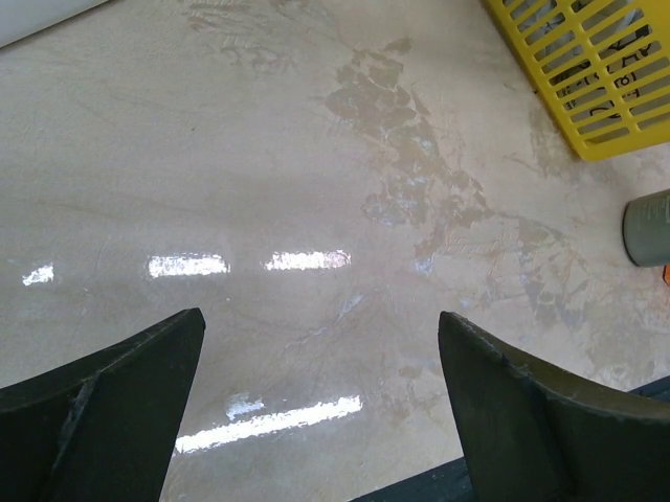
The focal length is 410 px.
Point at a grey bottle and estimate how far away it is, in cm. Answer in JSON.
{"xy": [647, 213], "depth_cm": 42.4}
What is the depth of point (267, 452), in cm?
23.1
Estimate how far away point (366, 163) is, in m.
0.30
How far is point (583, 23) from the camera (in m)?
0.35
